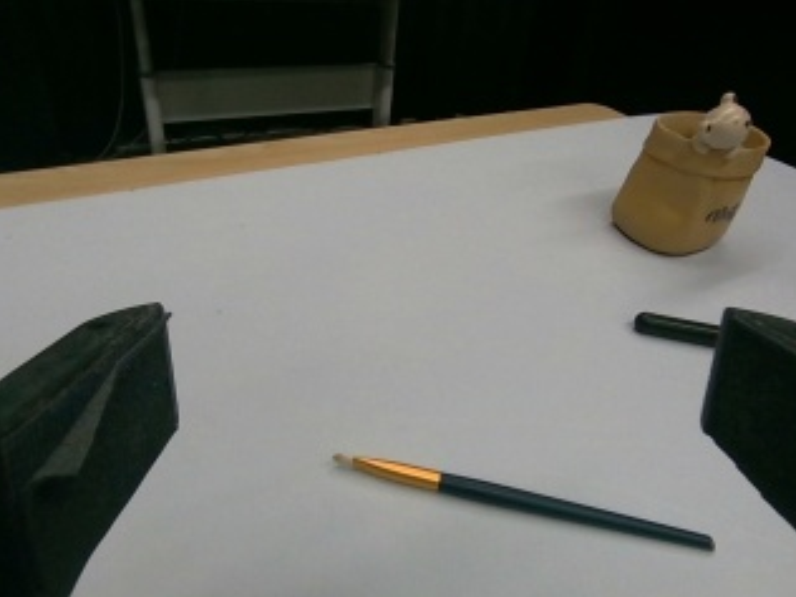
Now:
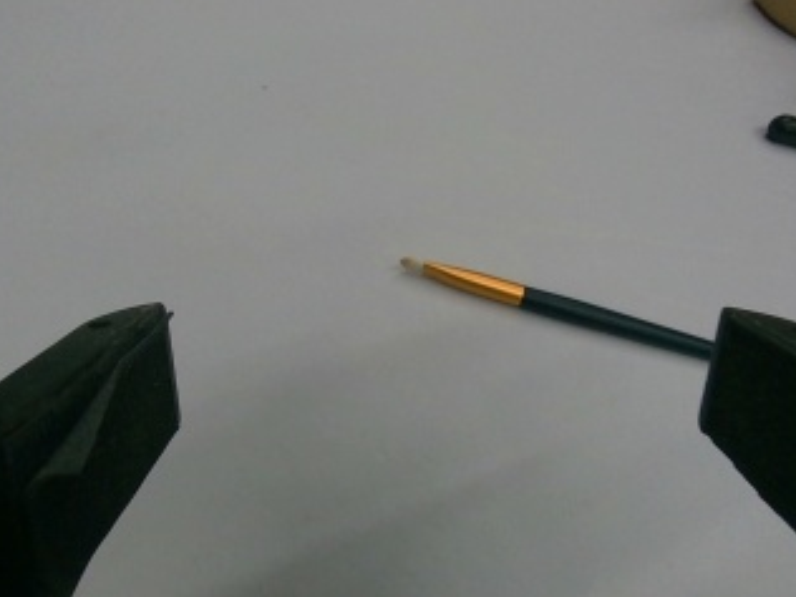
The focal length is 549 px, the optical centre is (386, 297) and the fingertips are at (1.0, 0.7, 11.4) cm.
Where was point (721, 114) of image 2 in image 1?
[596, 313]
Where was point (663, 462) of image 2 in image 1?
out of view
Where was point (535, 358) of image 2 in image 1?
[454, 539]
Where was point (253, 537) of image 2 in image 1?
out of view
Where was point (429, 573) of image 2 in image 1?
out of view
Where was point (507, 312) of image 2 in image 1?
[427, 496]
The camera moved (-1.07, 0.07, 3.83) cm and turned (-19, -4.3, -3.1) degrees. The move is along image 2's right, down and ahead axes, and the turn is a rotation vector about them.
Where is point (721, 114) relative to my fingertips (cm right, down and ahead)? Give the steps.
Same point in image 1: (596, 313)
Lens distortion: small
With the camera's turn undone = (596, 313) rotated by (19, 4.3, 3.1) degrees = (660, 137)
Disparity in x = 660 - 721 = -61 px
Pixels from centre = 660 - 386 = 274 px
Depth = (focal length · move right - pixels from centre · move ahead) / disparity = (549 · (-1.07) - 274 · 3.83) / (-61) = (-587.43 - 1049.42) / (-61) = -1636.85 / (-61) = 26.8 cm
Right of the camera ≈ 16.5 cm
Down from the camera ≈ -9.1 cm
Offset = (right, down, depth) - fingertips = (16.5, -9.1, 26.8) - (1.0, 0.7, 11.4) = (15.5, -9.8, 15.4) cm
Between the fingers? no
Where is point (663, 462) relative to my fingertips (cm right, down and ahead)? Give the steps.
Same point in image 1: out of view, so can't triangulate
Estimated depth ≈ 16.5 cm
Right of the camera = (x - centre x) · depth / focal length = (663 - 386) · 16.5 / 549 = 8.3 cm
Down from the camera = (y - centre y) · depth / focal length = (462 - 297) · 16.5 / 549 = 5.0 cm
Offset = (right, down, depth) - fingertips = (8.3, 5.0, 16.5) - (1.0, 0.7, 11.4) = (7.3, 4.3, 5.1) cm
Between the fingers? no
